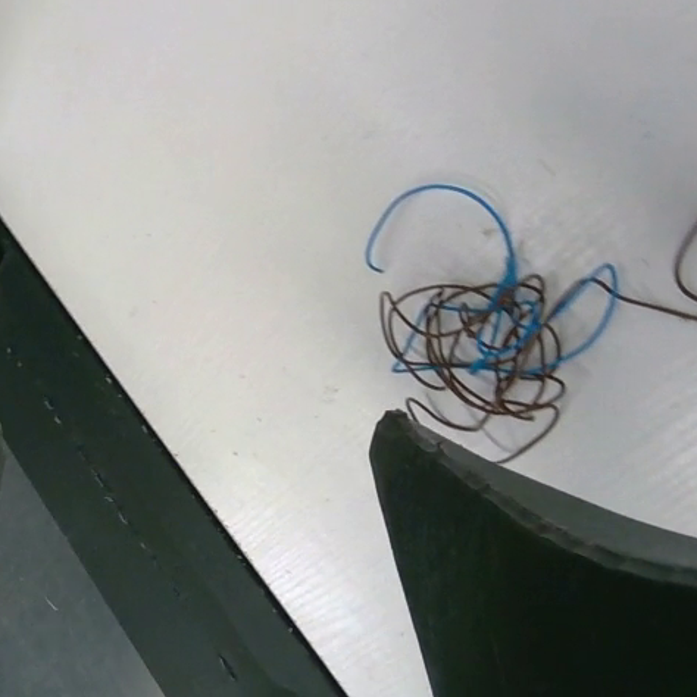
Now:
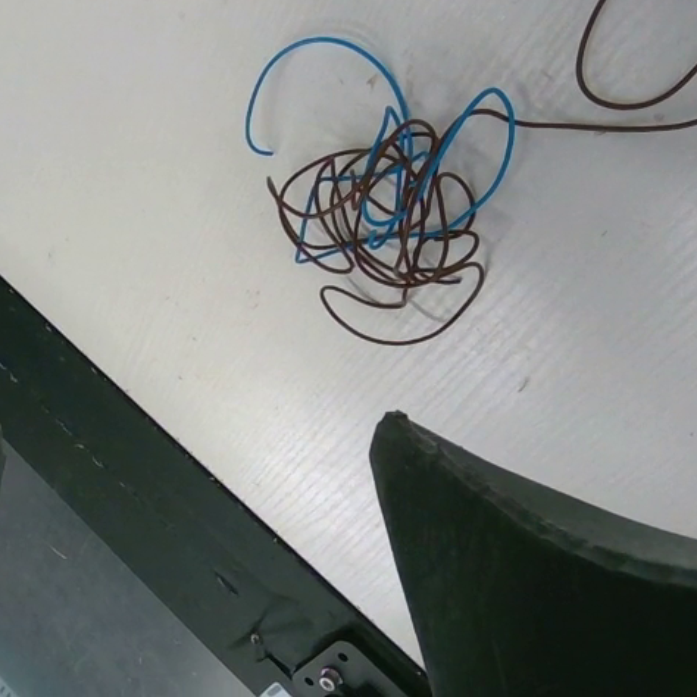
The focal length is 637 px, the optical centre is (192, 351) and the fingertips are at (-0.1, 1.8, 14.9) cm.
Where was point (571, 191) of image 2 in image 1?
[651, 363]
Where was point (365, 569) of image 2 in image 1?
[380, 676]
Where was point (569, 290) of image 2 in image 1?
[634, 447]
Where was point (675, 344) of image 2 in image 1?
out of view
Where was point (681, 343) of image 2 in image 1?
out of view
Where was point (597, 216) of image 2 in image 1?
[671, 389]
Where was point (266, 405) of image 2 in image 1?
[317, 495]
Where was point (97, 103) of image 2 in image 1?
[222, 192]
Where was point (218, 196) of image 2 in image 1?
[319, 297]
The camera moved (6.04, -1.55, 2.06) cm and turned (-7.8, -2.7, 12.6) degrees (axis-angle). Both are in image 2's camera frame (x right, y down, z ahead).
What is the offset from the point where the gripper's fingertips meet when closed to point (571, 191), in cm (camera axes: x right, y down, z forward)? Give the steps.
In image 1: (651, 363)
Lens distortion: small
With the camera's turn undone = (651, 363) rotated by (7.8, 2.7, -12.6) degrees = (688, 166)
Shift in x = 688 - 571 = 117 px
Pixels from centre = 688 - 192 = 496 px
Depth = (focal length · move right - pixels from centre · move ahead) / shift = (637 · 6.04 - 496 · 2.06) / 117 = (3847.48 - 1021.76) / 117 = 2825.72 / 117 = 24.2 cm
Right of the camera ≈ 14.6 cm
Down from the camera ≈ -6.1 cm
From the fingertips = (right, down, depth) - fingertips = (14.6, -6.1, 24.2) - (-0.1, 1.8, 14.9) = (14.7, -7.9, 9.3) cm
If I closed now, would that point be between the fingertips? no
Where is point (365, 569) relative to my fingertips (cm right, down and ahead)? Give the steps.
In image 1: (380, 676)
Lens distortion: small
With the camera's turn undone = (380, 676) rotated by (7.8, 2.7, -12.6) degrees = (457, 529)
Shift in x = 457 - 365 = 92 px
Pixels from centre = 457 - 192 = 265 px
Depth = (focal length · move right - pixels from centre · move ahead) / shift = (637 · 6.04 - 265 · 2.06) / 92 = (3847.48 - 545.9) / 92 = 3301.58 / 92 = 35.9 cm
Right of the camera = (x - centre x) · depth / focal length = (365 - 192) · 35.9 / 637 = 9.7 cm
Down from the camera = (y - centre y) · depth / focal length = (569 - 351) · 35.9 / 637 = 12.3 cm
From the fingertips = (right, down, depth) - fingertips = (9.7, 12.3, 35.9) - (-0.1, 1.8, 14.9) = (9.8, 10.5, 21.0) cm
If I closed now, would that point be between the fingertips? no
